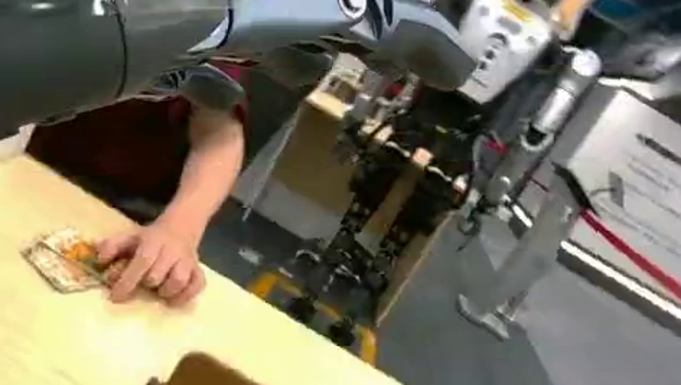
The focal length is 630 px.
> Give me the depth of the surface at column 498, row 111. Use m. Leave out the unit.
1.979
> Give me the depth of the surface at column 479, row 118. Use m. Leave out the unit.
1.984
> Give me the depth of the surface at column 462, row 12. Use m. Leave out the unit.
1.854
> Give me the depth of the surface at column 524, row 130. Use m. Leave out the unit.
1.927
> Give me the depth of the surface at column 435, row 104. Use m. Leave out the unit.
1.994
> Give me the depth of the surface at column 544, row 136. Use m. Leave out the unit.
1.876
